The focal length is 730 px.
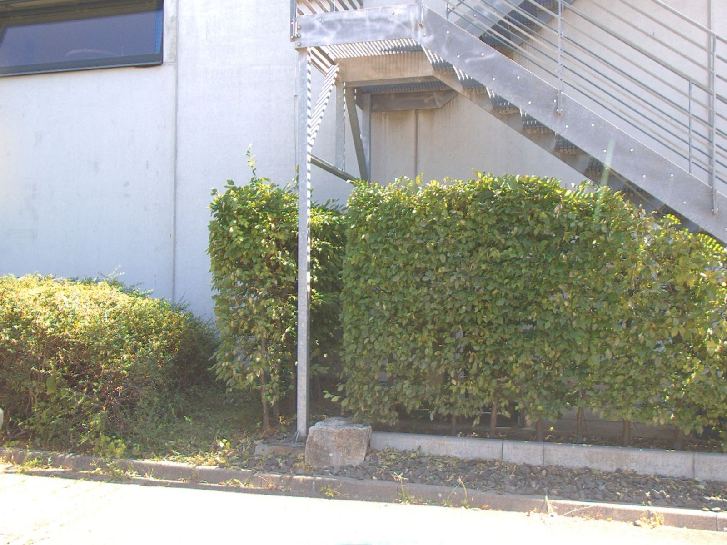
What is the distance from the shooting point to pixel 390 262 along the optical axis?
5544 mm

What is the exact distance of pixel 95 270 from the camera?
8.79 m

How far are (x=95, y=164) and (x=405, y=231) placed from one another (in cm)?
497

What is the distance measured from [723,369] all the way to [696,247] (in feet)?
2.80

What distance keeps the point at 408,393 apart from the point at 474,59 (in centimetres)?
242

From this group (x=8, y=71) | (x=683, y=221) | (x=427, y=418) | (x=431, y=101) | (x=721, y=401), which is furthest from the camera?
(x=8, y=71)

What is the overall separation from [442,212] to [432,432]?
1725 mm

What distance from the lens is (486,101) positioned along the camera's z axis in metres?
6.43

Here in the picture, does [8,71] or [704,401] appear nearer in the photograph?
[704,401]

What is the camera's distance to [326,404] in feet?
22.4

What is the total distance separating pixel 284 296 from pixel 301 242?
1.57ft

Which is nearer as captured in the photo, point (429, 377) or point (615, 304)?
point (615, 304)

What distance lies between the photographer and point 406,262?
5.46 meters

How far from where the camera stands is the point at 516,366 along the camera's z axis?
210 inches

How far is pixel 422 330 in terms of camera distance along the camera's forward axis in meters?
5.54

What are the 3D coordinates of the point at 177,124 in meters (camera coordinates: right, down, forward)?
(-2.18, -1.66, 8.58)

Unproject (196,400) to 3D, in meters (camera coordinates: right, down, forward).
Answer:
(-1.54, 1.13, 6.75)

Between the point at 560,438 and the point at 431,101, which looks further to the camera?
the point at 431,101

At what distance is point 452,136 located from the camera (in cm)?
777

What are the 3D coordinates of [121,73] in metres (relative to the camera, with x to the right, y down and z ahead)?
(-2.92, -2.29, 8.80)

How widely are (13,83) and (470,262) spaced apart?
22.4 ft

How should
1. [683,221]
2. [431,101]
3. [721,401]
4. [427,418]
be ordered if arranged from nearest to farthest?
[721,401] → [683,221] → [427,418] → [431,101]

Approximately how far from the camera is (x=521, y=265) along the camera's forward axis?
5264mm
